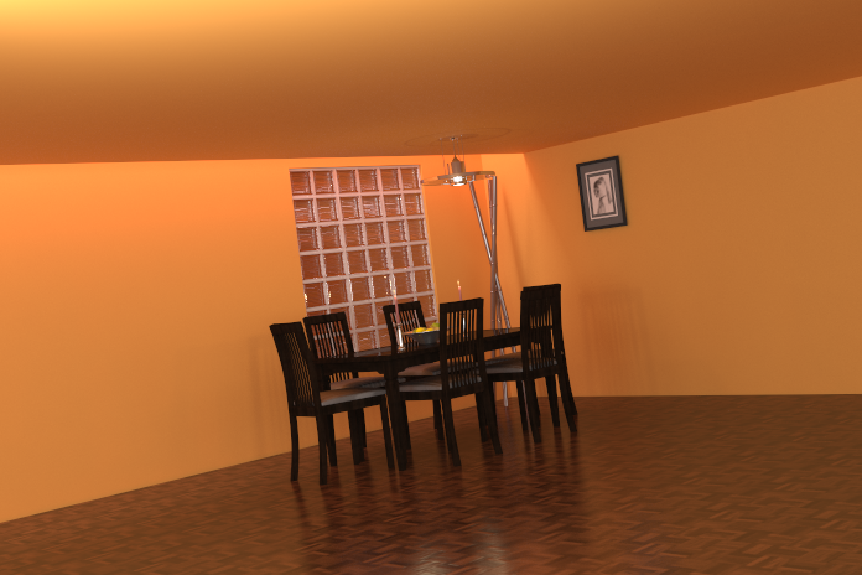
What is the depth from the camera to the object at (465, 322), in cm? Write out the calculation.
Opposite edges: (457, 279), (466, 335)
Physical size parallel to the image plane ≈ 32.5 cm
Apparent size = sqrt((466 - 457)^2 + (335 - 279)^2) = 57 px
Focal length ≈ 1100 px
Distance from the camera = focal length * physical size / apparent size = 1100 * 32.5 / 57 = 627.2 cm
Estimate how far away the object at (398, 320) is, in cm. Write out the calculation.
Opposite edges: (395, 291), (401, 349)
Physical size parallel to the image plane ≈ 31.0 cm
Apparent size = sqrt((401 - 395)^2 + (349 - 291)^2) = 58 px
Distance from the camera = focal length * physical size / apparent size = 1100 * 31.0 / 58 = 587.9 cm
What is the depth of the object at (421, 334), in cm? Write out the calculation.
Opposite edges: (399, 339), (439, 335)
Physical size parallel to the image plane ≈ 22.3 cm
Apparent size = sqrt((439 - 399)^2 + (339 - 335)^2) = 40 px
Distance from the camera = focal length * physical size / apparent size = 1100 * 22.3 / 40 = 613.2 cm
